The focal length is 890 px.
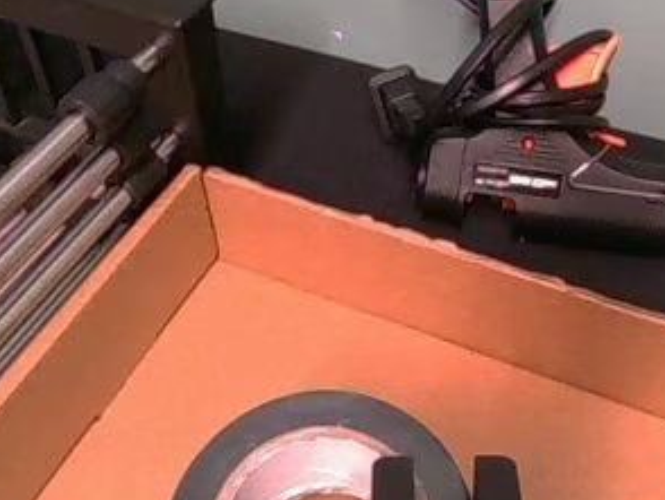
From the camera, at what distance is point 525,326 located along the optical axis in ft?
0.842

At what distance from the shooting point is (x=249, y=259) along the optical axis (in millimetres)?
294

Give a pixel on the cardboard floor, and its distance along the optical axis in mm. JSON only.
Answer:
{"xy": [342, 338], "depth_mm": 280}

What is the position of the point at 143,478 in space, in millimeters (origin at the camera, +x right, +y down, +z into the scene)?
(-51, 62, 252)

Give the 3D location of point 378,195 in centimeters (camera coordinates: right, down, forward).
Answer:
(1.7, -2.0, 32.1)

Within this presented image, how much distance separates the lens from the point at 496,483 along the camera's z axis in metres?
0.167

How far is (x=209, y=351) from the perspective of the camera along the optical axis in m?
0.280

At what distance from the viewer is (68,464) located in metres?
0.256

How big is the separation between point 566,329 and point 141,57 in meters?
0.140

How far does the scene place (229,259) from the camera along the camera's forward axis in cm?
30.0

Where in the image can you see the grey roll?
(252, 473)

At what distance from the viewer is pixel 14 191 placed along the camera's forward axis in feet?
0.719

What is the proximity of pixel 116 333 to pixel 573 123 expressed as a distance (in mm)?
156

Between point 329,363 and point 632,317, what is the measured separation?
0.092 meters

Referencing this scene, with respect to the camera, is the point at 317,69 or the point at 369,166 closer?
the point at 369,166

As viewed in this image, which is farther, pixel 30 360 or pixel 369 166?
pixel 369 166

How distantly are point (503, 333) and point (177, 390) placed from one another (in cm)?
9.8

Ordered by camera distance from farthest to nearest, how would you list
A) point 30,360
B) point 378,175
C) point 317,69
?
point 317,69
point 378,175
point 30,360

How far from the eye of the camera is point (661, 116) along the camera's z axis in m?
0.324
